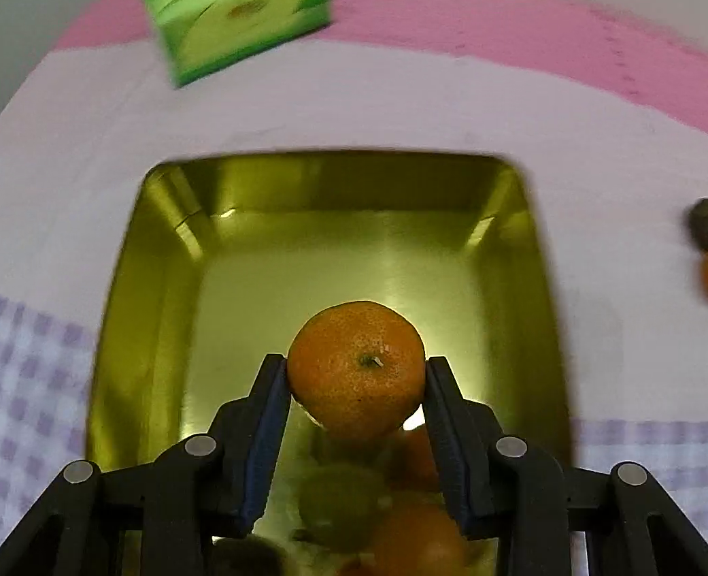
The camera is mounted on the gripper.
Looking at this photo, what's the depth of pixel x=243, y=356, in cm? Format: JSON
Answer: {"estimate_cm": 18.7}
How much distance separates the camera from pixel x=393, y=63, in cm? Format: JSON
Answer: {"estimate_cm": 26.7}
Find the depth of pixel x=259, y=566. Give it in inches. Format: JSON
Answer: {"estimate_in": 5.4}
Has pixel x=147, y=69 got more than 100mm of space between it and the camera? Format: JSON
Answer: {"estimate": true}
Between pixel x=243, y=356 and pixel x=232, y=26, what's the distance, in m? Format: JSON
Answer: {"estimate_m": 0.221}
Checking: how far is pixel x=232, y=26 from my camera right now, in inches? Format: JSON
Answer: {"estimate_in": 9.5}
